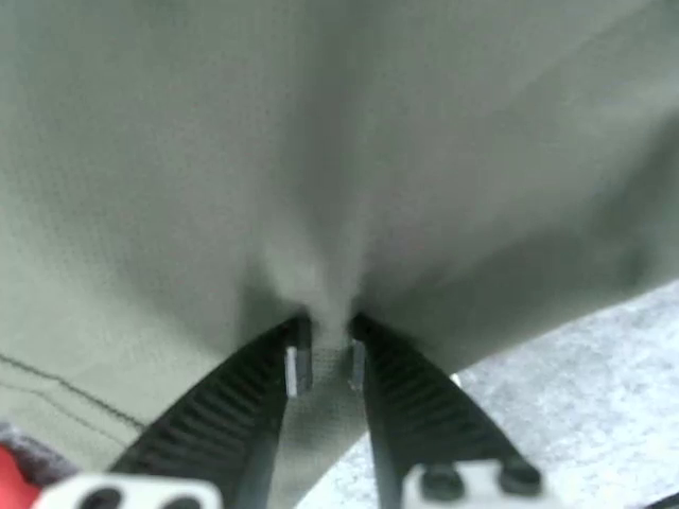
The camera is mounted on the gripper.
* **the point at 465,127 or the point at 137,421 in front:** point at 465,127
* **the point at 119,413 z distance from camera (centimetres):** 12.6
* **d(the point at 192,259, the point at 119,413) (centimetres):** 5.3
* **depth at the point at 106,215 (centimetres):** 9.5
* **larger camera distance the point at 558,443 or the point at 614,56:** point at 558,443
